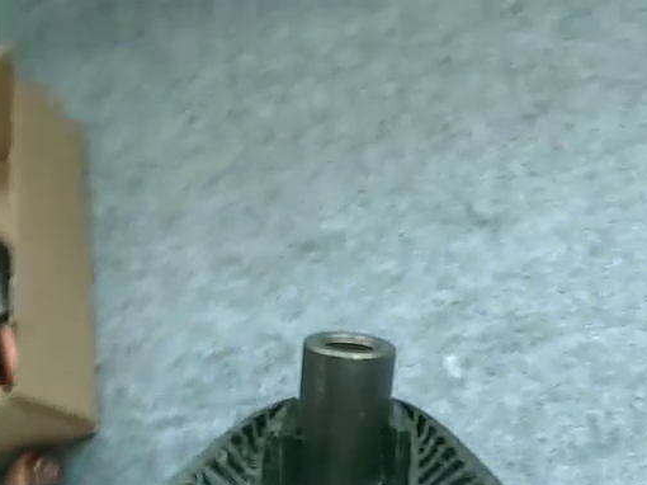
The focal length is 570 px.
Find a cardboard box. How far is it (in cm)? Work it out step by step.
Pixel: (18, 183)
Endpoints: (25, 83), (25, 447)
Span in pixels = 447 - 83 = 364 px
Actual span: about 14.9 cm
Distance = focal length * actual span / span in pixels = 570 * 14.9 / 364 = 23.3 cm
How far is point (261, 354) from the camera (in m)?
0.224
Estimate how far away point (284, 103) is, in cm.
26.9
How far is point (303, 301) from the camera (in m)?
0.230
